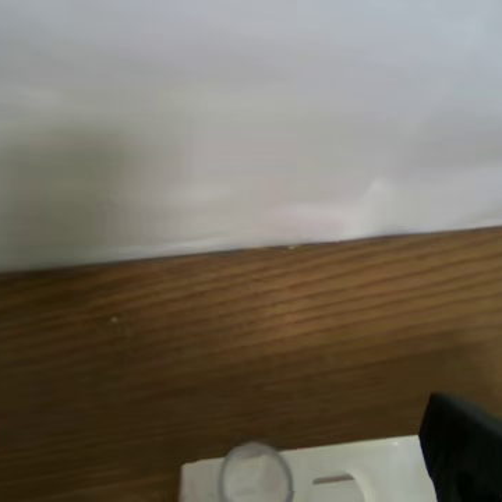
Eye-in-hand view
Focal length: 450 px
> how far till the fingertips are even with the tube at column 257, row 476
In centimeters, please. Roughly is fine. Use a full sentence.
In the pointing direction, the distance still to close between the jaws and the tube at column 257, row 476 is 7 centimeters.
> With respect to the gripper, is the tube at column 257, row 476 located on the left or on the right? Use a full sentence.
To center on the tube at column 257, row 476, the arm must translate right.
